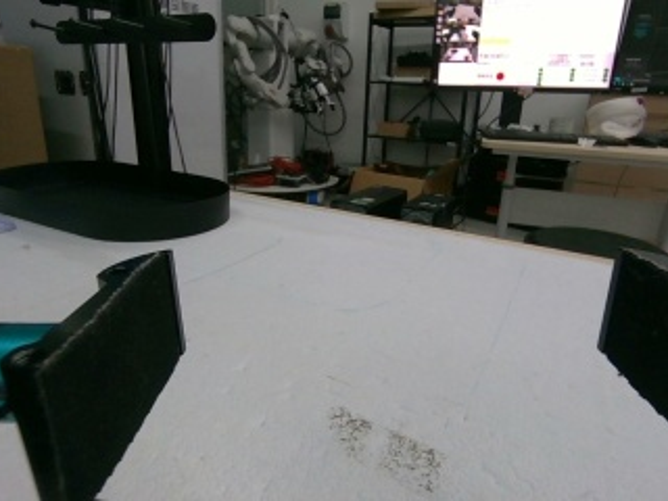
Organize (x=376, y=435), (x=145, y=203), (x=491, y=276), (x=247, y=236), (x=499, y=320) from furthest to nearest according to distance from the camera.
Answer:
(x=145, y=203)
(x=247, y=236)
(x=491, y=276)
(x=499, y=320)
(x=376, y=435)

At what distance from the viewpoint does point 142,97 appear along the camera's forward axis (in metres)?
0.51

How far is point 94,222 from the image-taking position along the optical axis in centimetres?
39.3

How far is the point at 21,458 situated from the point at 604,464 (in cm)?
21.7

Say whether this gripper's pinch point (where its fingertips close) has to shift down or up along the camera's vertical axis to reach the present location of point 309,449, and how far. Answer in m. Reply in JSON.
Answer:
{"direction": "down", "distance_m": 0.068}

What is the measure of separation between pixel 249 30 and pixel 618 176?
2037mm

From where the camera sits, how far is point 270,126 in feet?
8.72

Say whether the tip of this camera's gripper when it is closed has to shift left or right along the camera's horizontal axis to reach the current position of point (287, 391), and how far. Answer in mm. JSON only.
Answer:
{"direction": "left", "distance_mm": 32}

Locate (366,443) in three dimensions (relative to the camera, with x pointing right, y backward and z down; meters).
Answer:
(0.013, -0.178, 0.076)

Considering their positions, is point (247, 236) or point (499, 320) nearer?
point (499, 320)

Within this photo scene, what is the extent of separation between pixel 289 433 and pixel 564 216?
158.8 cm

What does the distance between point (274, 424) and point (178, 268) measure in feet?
0.62

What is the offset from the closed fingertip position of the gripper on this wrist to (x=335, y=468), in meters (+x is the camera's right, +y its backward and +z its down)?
(-0.010, -0.053, 0.071)

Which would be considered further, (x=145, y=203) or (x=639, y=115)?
(x=639, y=115)

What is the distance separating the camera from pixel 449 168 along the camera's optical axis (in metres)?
2.64

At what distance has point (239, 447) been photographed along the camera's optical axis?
0.17 meters

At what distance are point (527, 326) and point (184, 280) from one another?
0.23 metres

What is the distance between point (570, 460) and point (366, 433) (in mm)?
79

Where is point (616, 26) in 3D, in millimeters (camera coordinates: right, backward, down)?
(888, -1400, -705)

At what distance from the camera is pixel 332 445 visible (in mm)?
176

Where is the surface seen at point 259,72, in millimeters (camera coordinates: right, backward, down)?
(-423, -2590, -1019)

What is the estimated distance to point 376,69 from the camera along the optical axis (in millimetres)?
2862

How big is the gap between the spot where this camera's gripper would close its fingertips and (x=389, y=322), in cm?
16.4

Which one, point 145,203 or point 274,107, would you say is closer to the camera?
point 145,203

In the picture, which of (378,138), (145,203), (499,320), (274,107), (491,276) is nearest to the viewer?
(499,320)

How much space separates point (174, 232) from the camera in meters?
0.40

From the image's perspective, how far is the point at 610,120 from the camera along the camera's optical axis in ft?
4.83
